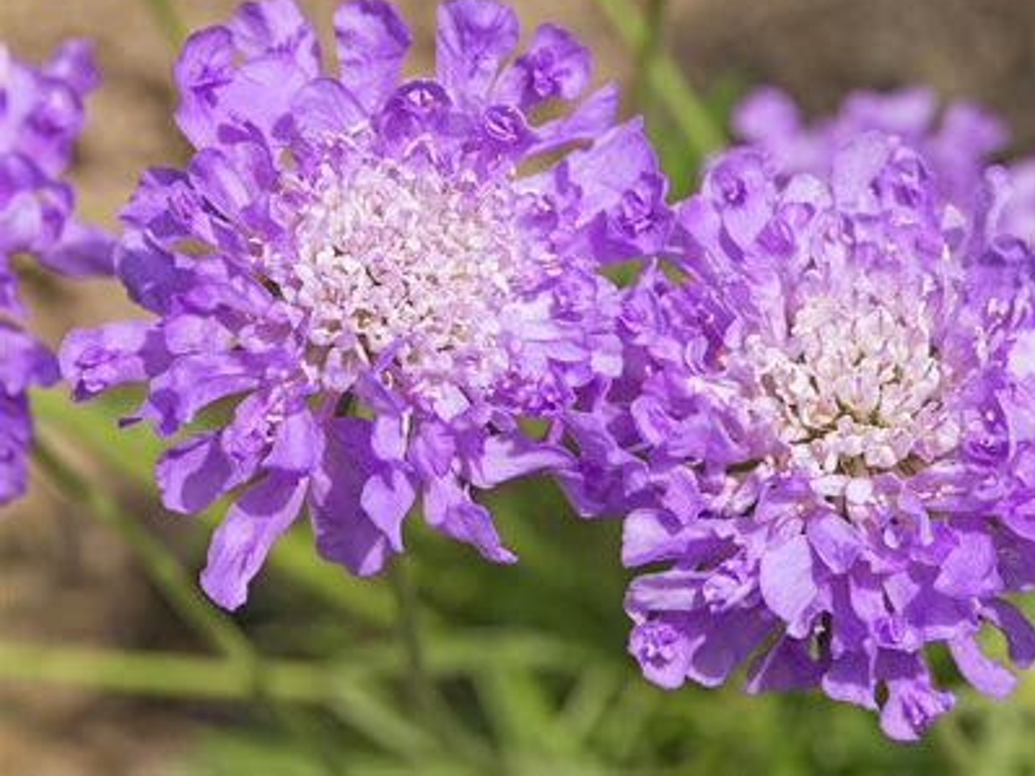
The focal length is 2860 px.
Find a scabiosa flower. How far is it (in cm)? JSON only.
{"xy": [372, 273], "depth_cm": 23.2}
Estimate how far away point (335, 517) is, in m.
0.227
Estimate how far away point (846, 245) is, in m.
0.235
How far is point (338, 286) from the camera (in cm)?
22.9
